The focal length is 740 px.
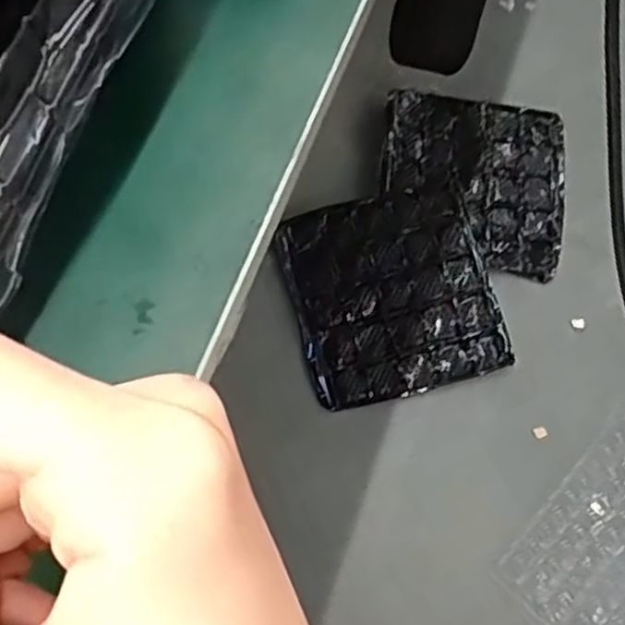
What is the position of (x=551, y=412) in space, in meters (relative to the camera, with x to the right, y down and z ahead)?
(0.327, 0.136, 0.994)

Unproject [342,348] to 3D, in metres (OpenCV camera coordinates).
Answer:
(0.042, 0.050, 1.009)

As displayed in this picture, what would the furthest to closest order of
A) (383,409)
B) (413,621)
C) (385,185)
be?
1. (385,185)
2. (383,409)
3. (413,621)

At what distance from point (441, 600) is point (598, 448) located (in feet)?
0.96

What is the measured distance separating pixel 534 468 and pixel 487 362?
15.7 cm

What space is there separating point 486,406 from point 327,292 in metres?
0.27

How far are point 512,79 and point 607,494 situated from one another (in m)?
0.71

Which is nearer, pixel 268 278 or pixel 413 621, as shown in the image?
pixel 413 621

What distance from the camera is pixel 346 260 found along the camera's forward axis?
3.439 feet

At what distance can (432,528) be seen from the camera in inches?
36.42

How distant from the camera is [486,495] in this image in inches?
36.97

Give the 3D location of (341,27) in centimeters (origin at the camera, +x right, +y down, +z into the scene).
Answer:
(1.0, -10.2, 27.1)

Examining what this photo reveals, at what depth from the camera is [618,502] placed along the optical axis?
3.099ft

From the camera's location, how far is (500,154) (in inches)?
45.64

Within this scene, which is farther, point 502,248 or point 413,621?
point 502,248

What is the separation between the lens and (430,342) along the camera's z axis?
1.03 m

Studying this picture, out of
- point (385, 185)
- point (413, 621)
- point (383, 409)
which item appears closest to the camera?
point (413, 621)

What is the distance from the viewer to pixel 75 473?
0.373 ft

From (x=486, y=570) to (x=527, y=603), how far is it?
0.207 feet

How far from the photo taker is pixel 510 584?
2.961ft

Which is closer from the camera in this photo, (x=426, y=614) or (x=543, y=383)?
(x=426, y=614)

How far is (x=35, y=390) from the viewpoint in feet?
0.39

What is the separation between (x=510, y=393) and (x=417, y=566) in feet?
0.89
